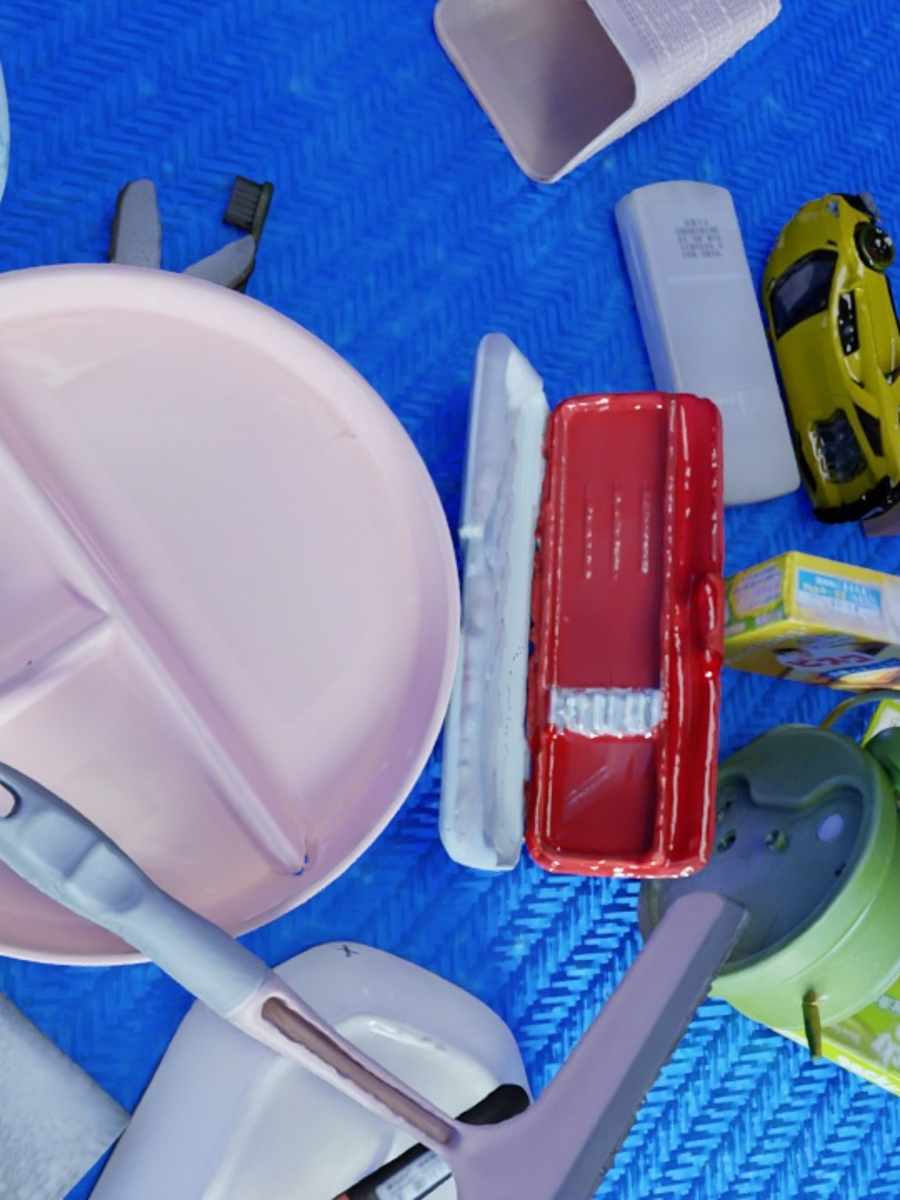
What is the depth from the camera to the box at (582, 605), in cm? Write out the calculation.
Edges: (507, 337), (476, 869)
Physical size across the view ≈ 20.5 cm
Size in the image = √((507 - 476)² + (869 - 337)²) = 533 px
Focal length ≈ 1530 px
Depth = focal length × physical size / size in the image = 1530 × 20.5 / 533 = 58.8 cm
